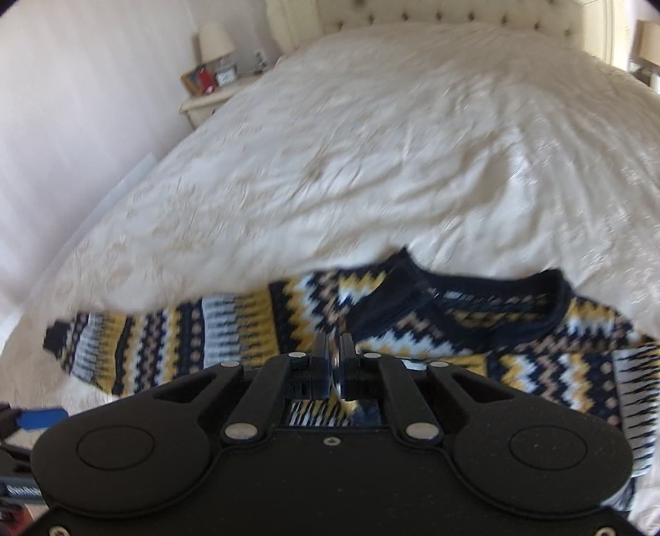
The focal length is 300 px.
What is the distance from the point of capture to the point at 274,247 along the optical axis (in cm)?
38.7

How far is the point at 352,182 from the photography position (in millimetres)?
446

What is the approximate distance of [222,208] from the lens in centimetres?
47.6

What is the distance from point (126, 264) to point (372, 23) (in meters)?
1.454

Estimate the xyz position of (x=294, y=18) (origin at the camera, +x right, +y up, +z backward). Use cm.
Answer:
(-19.7, 128.6, -118.5)

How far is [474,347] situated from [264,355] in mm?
203

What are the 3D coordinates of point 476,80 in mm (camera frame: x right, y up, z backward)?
(394, 514, -660)

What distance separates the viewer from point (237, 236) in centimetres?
41.8

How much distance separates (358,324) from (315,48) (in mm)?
1201

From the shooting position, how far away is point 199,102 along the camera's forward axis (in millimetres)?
1372

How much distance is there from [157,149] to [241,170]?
1.247 m

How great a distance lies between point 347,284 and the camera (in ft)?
1.070

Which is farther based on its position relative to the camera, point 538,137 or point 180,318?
point 538,137

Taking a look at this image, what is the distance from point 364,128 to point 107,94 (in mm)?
1369

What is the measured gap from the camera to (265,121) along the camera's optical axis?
67.6cm

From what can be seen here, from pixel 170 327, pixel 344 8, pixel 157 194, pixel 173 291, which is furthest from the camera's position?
pixel 344 8

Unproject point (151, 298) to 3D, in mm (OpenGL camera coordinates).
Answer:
(-252, -43, -374)

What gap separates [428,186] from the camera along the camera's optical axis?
0.409m

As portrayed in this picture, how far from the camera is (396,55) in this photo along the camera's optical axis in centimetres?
88.2

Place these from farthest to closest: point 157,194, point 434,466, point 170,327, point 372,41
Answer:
point 372,41 > point 157,194 > point 170,327 > point 434,466

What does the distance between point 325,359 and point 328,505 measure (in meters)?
0.067

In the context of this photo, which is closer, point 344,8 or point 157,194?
point 157,194

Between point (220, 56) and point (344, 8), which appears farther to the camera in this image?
point (220, 56)
